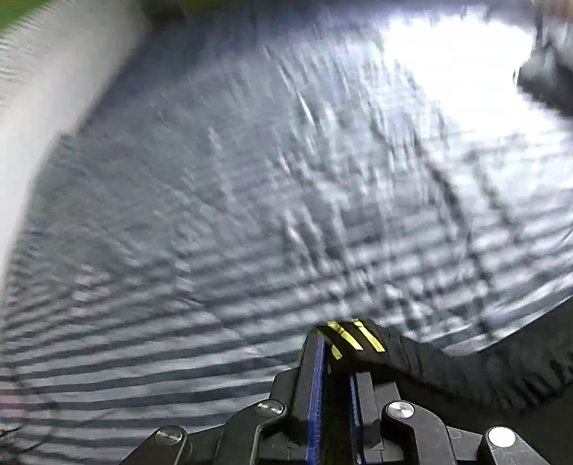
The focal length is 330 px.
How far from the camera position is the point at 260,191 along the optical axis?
366mm

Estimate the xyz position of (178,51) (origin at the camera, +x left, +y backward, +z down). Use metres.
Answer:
(0.311, -0.779, -0.498)

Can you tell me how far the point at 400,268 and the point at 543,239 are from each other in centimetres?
14.7

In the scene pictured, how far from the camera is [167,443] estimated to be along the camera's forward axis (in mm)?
64

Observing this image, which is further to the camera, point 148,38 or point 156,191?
point 148,38

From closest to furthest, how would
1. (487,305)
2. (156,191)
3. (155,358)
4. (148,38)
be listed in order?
1. (487,305)
2. (155,358)
3. (156,191)
4. (148,38)

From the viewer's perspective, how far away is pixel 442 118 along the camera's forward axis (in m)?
0.358

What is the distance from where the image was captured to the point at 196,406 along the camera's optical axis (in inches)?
9.91

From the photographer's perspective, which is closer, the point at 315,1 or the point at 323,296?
the point at 323,296

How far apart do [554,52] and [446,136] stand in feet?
0.919

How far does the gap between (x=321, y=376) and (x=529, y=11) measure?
946 mm

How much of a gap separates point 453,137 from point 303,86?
0.788 ft

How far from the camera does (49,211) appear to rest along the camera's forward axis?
49.7 cm

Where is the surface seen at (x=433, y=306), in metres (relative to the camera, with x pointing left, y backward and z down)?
(-0.118, -0.244, 0.060)

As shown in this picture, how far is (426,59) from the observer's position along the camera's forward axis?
44.2 centimetres

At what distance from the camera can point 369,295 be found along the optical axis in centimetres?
26.5

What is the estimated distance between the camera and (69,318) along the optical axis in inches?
13.76

